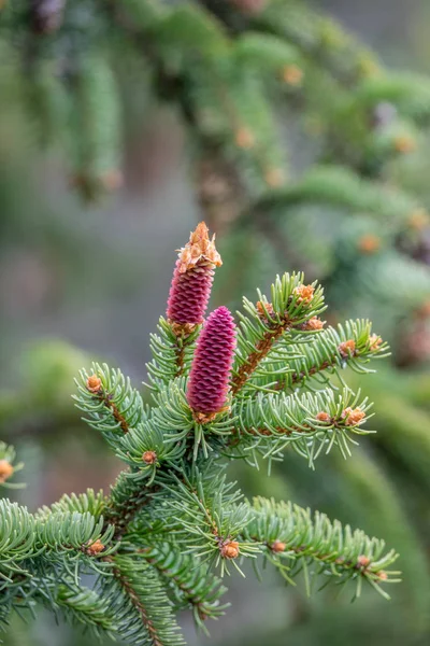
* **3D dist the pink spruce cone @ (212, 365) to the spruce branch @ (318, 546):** 97mm
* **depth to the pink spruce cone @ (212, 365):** 402mm
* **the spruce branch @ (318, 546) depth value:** 451mm
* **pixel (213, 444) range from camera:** 427mm
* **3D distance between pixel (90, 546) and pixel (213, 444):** 58mm
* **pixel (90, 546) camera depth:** 418mm
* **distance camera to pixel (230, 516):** 419mm
